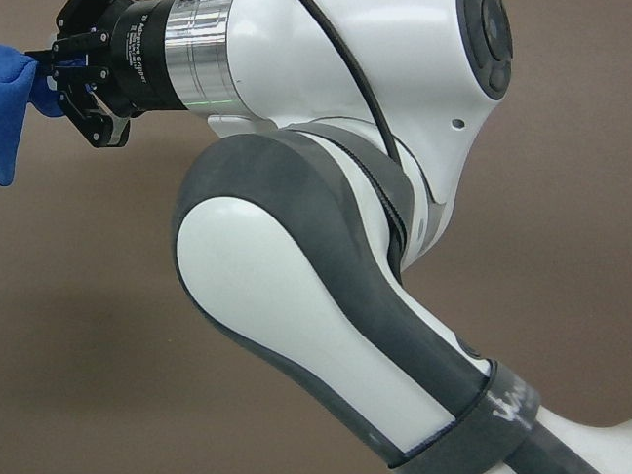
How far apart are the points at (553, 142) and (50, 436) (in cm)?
73.4
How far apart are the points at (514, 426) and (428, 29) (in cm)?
17.0
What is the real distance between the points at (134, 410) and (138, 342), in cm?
8.2
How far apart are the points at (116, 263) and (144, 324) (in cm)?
8.4
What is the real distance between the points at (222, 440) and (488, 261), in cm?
40.1
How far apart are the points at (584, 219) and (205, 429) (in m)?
0.549
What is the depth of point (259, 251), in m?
0.276
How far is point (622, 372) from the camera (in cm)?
83.7
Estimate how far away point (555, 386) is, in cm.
83.0
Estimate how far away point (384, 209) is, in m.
0.309
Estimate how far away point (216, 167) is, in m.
0.295
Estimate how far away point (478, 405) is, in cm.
25.7
